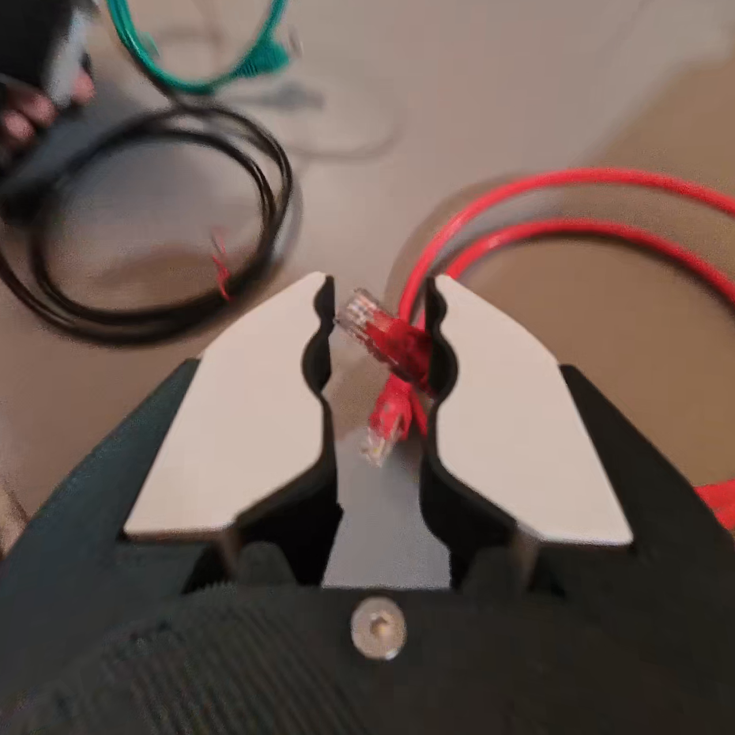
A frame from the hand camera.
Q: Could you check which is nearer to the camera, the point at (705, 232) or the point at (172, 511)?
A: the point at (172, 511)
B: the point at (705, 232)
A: A
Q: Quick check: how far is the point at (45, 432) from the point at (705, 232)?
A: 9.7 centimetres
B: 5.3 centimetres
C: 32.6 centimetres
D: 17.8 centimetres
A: C
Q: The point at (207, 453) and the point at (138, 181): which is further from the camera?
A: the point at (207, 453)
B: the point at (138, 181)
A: B
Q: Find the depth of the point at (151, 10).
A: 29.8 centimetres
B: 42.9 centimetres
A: A
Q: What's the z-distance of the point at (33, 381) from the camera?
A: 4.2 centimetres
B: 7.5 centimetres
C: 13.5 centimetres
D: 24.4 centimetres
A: D
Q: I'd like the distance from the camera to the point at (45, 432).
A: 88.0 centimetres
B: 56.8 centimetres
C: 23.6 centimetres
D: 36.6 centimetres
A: C
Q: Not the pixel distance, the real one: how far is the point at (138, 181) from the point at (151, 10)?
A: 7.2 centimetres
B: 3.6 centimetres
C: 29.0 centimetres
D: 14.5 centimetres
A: D
